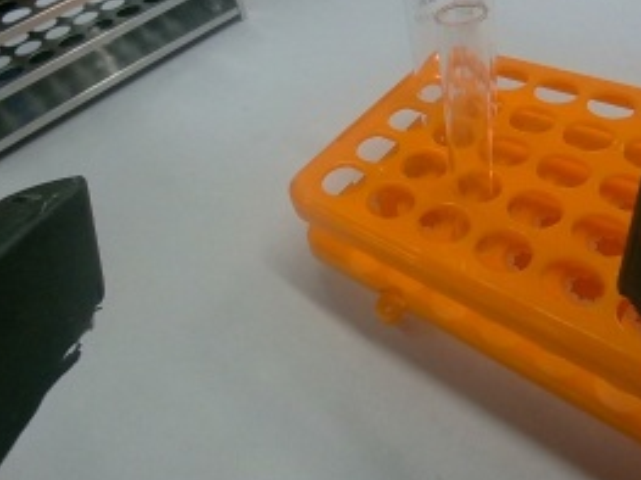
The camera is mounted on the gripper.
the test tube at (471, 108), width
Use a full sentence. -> A grasp on the test tube at (471, 108) requires a jaw opening of about 15 mm.
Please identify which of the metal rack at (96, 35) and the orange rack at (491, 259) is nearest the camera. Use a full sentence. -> Comparing the metal rack at (96, 35) and the orange rack at (491, 259), the smaller distance from the camera belongs to the orange rack.
